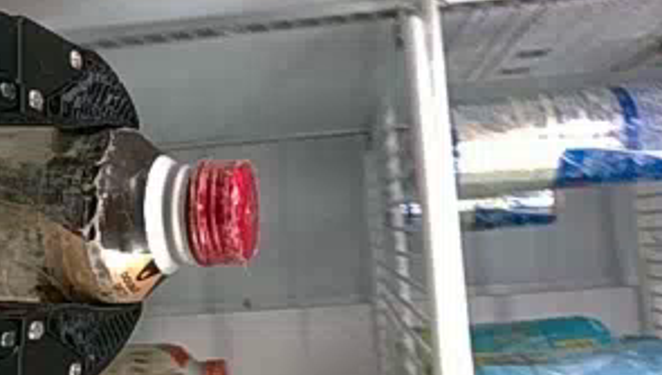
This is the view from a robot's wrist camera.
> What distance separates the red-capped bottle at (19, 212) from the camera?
13.5 centimetres
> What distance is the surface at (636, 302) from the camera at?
53.2 centimetres
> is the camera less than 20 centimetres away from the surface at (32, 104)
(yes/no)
yes
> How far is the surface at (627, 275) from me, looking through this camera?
54.8 centimetres
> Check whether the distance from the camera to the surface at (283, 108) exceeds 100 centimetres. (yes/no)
no
